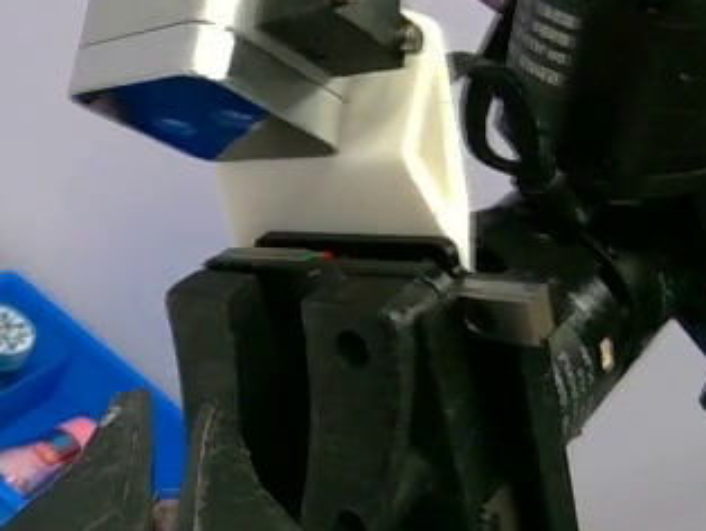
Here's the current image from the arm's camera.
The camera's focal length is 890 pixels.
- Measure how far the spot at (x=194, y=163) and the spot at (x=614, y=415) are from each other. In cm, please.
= 41.9
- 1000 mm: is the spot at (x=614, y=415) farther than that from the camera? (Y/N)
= N
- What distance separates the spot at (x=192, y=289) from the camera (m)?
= 0.181
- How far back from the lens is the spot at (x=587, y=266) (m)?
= 0.217
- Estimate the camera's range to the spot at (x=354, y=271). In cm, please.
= 16.5
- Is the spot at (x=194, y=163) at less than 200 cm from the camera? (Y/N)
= Y
